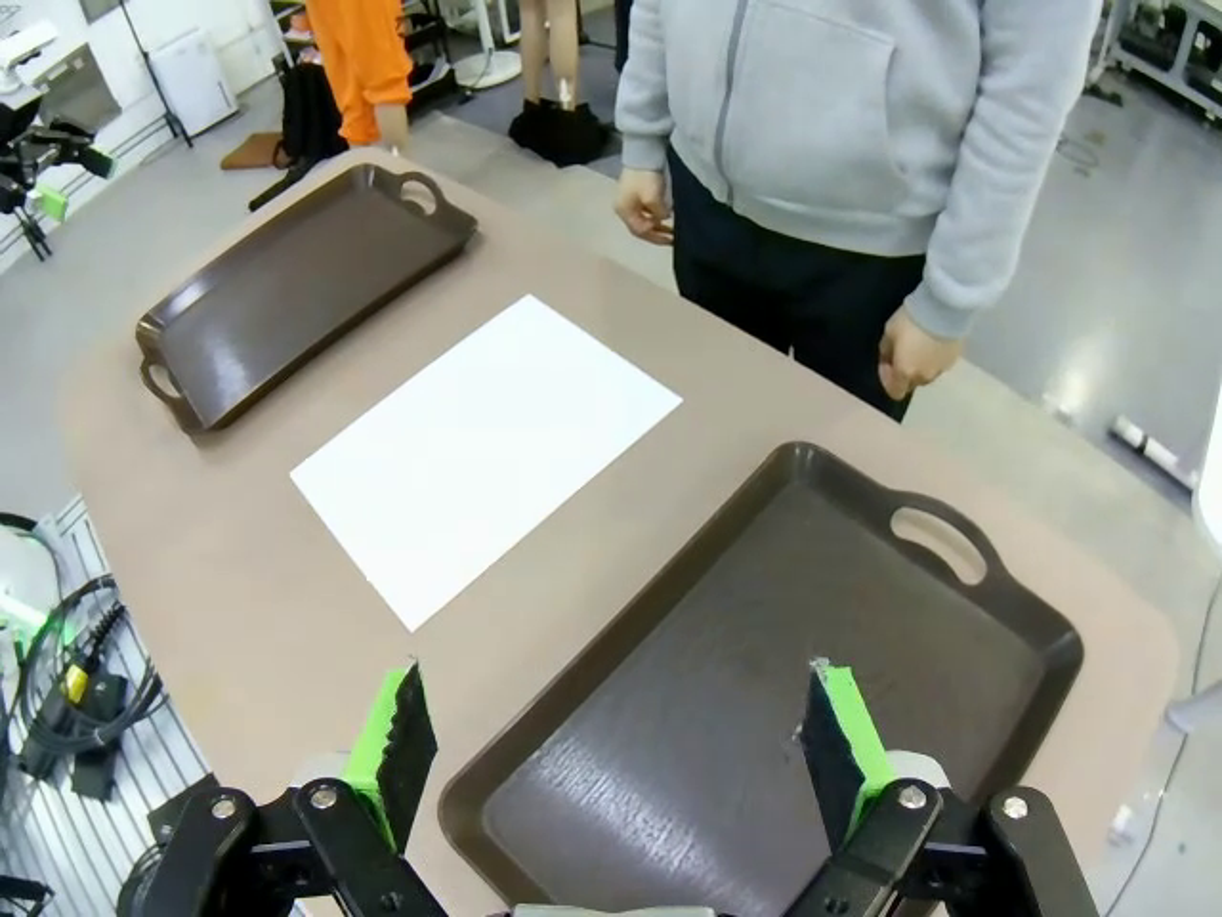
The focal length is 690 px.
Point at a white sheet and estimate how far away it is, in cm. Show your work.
Location: (440, 478)
Endpoints: (350, 553), (601, 344)
Size in the image = √((601 - 350)² + (553 - 344)²) = 327 px
Physical size ≈ 29.4 cm
Depth = focal length · physical size / size in the image = 690 · 29.4 / 327 = 62.0 cm
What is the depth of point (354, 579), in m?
0.525
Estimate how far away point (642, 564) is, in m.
0.512
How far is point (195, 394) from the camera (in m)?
0.658
